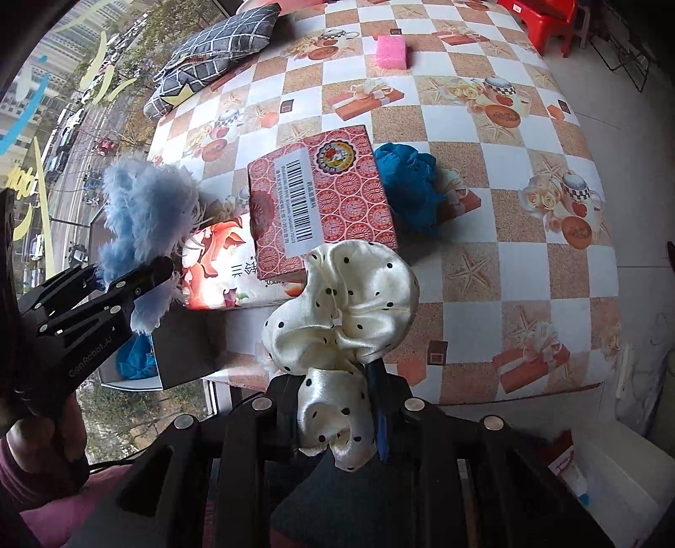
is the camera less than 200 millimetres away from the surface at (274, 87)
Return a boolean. false
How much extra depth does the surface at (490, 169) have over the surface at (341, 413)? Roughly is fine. ~162 millimetres
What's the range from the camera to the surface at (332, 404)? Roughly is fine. ~80 millimetres
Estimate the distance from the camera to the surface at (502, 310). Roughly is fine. ~235 millimetres
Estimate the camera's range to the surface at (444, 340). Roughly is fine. ~248 millimetres
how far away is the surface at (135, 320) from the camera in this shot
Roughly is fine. ~147 millimetres
